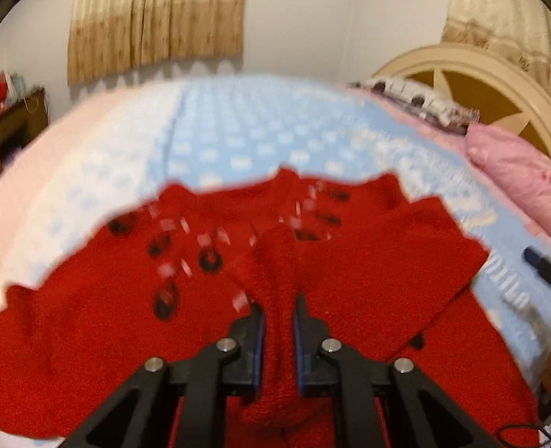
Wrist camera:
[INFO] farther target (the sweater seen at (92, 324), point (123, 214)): point (123, 214)
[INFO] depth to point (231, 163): 325 mm
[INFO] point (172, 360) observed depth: 123 mm
